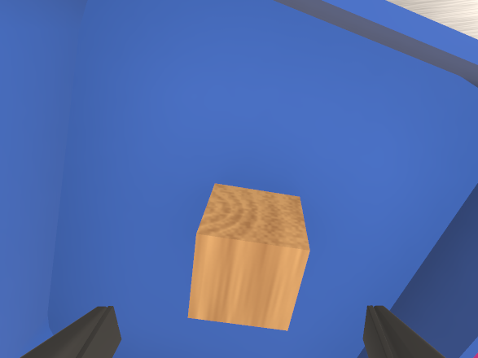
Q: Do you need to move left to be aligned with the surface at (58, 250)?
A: yep
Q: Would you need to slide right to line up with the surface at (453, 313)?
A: yep
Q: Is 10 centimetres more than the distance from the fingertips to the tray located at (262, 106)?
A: yep
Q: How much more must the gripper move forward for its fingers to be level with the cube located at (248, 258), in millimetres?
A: 5 millimetres
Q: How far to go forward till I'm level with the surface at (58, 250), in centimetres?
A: 4 centimetres
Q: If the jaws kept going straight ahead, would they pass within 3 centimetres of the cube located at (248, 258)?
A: yep
